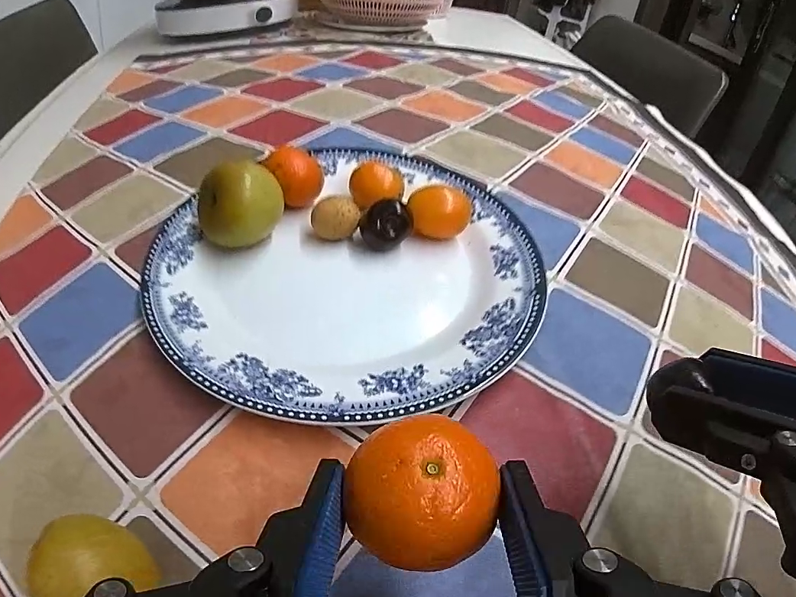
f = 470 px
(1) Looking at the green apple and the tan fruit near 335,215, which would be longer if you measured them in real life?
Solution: green apple
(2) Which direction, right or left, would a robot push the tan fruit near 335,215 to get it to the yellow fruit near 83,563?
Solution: left
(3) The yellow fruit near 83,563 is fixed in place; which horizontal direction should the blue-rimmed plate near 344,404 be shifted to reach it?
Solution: left
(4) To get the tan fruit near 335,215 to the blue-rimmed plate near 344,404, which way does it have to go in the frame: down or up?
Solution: down
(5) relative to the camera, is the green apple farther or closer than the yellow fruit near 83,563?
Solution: farther
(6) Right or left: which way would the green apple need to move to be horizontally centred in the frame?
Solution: right
